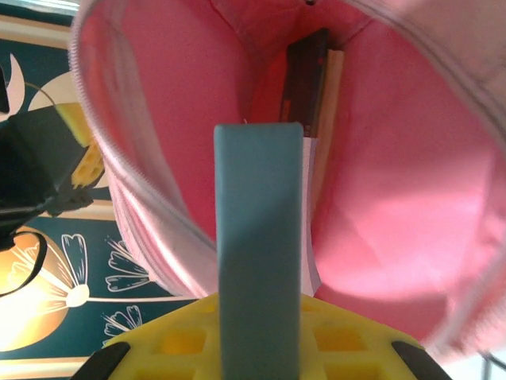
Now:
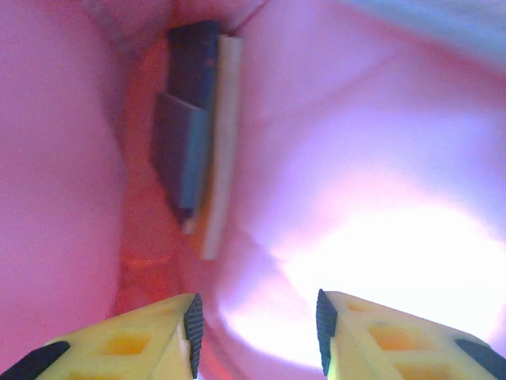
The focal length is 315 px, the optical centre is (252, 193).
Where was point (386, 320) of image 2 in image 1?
on the gripper
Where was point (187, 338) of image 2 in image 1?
on the gripper
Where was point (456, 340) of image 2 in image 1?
on the gripper
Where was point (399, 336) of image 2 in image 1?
on the gripper
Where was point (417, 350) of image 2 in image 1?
on the gripper
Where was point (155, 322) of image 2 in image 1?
on the gripper
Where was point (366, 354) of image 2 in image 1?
on the gripper
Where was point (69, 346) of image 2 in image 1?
on the gripper
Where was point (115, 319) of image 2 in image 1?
on the gripper
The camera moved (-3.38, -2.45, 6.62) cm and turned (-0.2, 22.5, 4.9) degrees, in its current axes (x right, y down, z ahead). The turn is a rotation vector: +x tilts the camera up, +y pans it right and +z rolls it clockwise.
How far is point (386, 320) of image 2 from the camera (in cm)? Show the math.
Match in image 1: it moves with the camera, so can't triangulate
Depth by eye ~ 7.0 cm
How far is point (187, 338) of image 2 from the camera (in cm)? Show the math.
Match in image 1: it moves with the camera, so can't triangulate
Depth by eye ~ 7.7 cm
